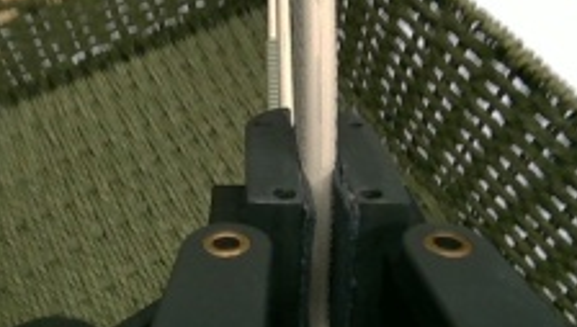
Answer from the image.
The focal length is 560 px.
> Depth reading at pixel (225,140)?
About 32.4 centimetres from the camera.
> Let me know the depth of pixel (307,86).
Maybe 8.8 centimetres.
> Pixel (256,148) — depth?
I'd estimate 9.5 centimetres.
> Estimate the true distance between pixel (256,148) and pixel (261,227).
approx 1.8 centimetres
> camera to pixel (498,176) distance pls
Approximately 26.5 centimetres.
> Determine the additional camera distance of pixel (160,245) over pixel (261,227).
Pixel (160,245) sits 20.6 centimetres further back.
> From where this photo was taken, how far away is pixel (212,294)?
Maybe 6.4 centimetres.
> In three-dimensional space, how far apart are pixel (160,245) and pixel (225,140)?
~7.3 centimetres
